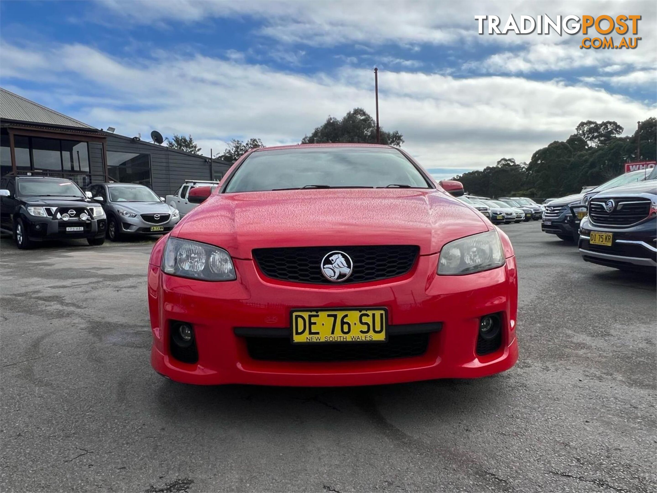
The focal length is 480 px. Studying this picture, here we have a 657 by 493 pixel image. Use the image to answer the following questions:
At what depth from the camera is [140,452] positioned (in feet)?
6.30

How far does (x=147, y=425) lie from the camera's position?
7.03 ft

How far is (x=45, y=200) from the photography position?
9.63 meters

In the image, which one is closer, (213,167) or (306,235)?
(306,235)

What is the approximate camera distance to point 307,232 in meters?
2.12

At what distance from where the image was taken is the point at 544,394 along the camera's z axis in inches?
96.0

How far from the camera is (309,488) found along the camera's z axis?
1680 mm

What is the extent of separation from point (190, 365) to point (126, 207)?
10.3 meters

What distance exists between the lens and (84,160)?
812 inches

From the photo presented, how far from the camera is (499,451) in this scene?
1.91m

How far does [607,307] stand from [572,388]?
217cm

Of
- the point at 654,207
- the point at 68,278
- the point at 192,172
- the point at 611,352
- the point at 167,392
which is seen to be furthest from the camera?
the point at 192,172

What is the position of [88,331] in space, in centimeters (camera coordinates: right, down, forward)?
(-179, 63, 358)

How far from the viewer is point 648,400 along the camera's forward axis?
93.0 inches

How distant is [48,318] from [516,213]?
89.9 feet

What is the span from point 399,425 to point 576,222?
29.3 feet

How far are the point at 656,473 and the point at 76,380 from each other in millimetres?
2744

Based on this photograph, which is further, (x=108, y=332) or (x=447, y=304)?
(x=108, y=332)

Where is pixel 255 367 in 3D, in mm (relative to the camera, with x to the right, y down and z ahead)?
(-312, 519, 2066)

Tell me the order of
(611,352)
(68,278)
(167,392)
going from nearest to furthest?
1. (167,392)
2. (611,352)
3. (68,278)

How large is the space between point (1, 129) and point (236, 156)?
4207cm

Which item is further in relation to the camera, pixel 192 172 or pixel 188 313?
pixel 192 172

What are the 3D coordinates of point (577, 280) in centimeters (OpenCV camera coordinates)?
(294, 40, 567)
